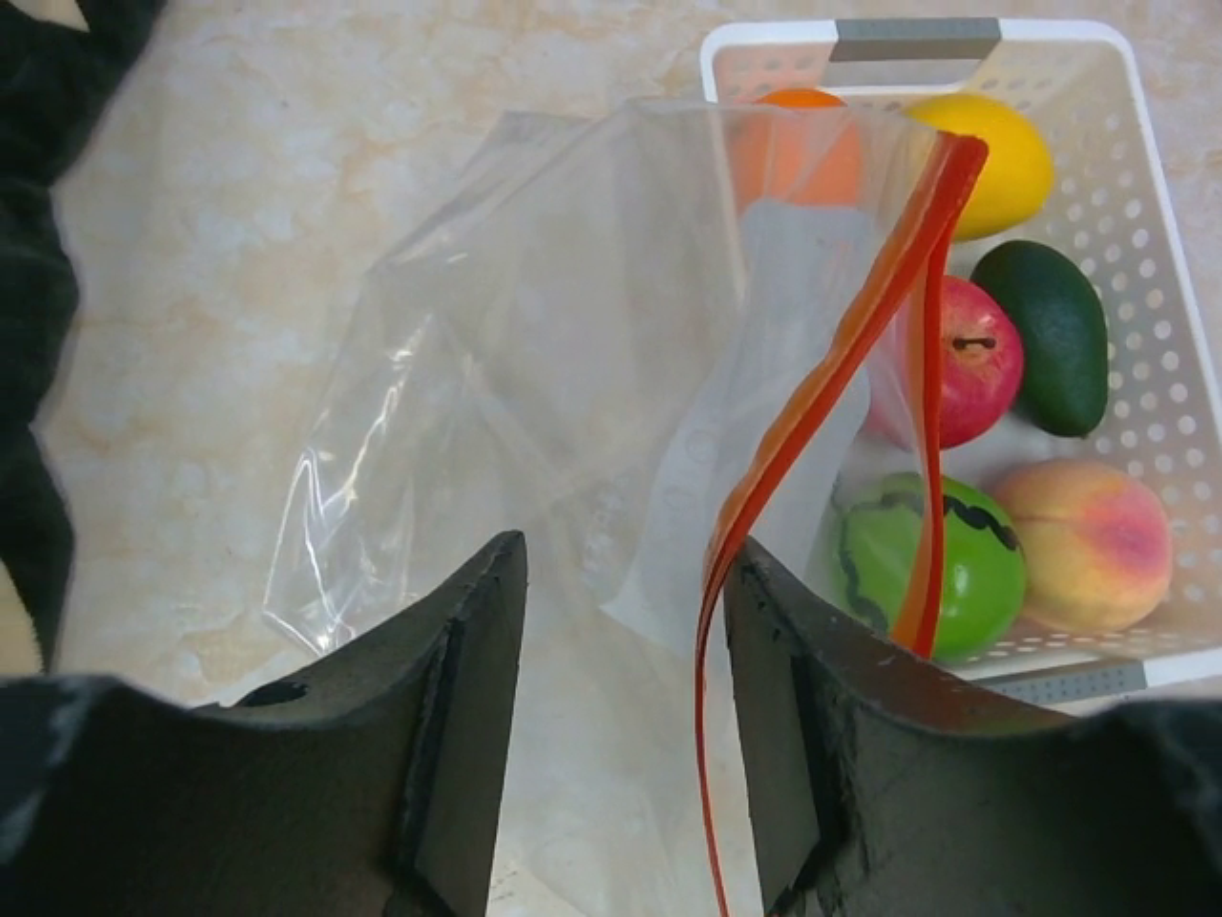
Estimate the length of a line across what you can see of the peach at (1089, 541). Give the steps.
Actual span ≈ 7.5 cm
Endpoints: (1070, 461), (1111, 630)
Span in pixels = sqrt((1111 - 1070)^2 + (630 - 461)^2) = 174 px
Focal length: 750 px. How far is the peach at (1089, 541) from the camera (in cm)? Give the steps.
Depth = focal length * actual span / span in pixels = 750 * 7.5 / 174 = 32.3 cm
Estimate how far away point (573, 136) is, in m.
0.393
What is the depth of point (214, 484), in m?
0.342
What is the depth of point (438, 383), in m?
0.363
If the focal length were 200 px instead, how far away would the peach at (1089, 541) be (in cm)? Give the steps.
Depth = focal length * actual span / span in pixels = 200 * 7.5 / 174 = 8.6 cm
